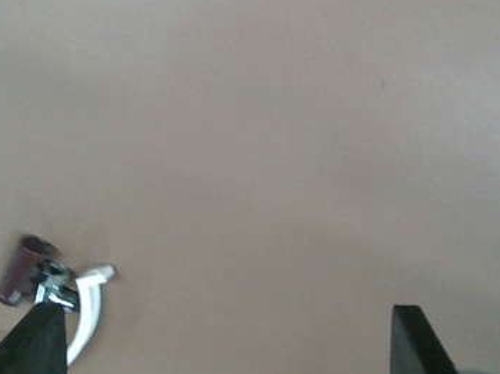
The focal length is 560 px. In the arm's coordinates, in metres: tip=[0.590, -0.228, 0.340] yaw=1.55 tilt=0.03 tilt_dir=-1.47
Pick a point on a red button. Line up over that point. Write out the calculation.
Red button: pixel (27, 270)
Where the gripper would land: (263, 158)
Gap right in the picture ≈ -0.221 m
Gap up in the picture ≈ -0.098 m
Picture right, in the arm's axes = (cos(yaw), sin(yaw)) = (cos(1.55), sin(1.55)) = (0.021, 1.000)
Picture up, in the arm's axes = (-sin(yaw), cos(yaw)) = (-1.000, 0.021)
Move = gap right × picture right + gap up × picture up = -0.221 × (0.021, 1.000) + (-0.098) × (-1.000, 0.021) = (0.093, -0.223) m
Goal = tip + move = (0.590, -0.228) + (0.093, -0.223) = (0.683, -0.451) m
Length of the move = √(0.093² + (-0.223)²) = 0.242 m
Lined up before the move (within 0.02 m)? 0.242 ≥ 0.02, so no
